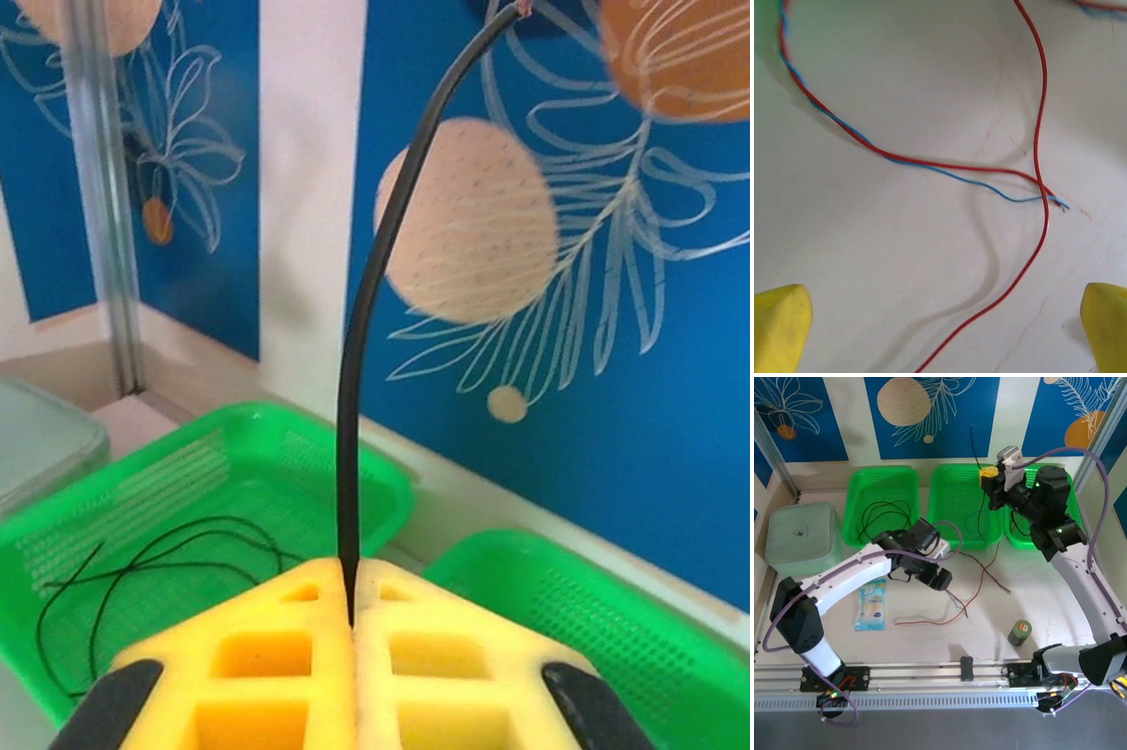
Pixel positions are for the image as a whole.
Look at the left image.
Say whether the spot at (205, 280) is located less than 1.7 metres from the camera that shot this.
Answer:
yep
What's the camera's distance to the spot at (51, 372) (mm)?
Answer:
Roughly 836 millimetres from the viewpoint.
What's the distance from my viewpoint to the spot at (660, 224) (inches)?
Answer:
Maybe 16.6 inches.
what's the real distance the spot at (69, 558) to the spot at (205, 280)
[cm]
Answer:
roughly 35.5 centimetres
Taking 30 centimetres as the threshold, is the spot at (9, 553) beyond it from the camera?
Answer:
yep
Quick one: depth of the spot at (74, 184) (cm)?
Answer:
Estimated at 76.3 centimetres.
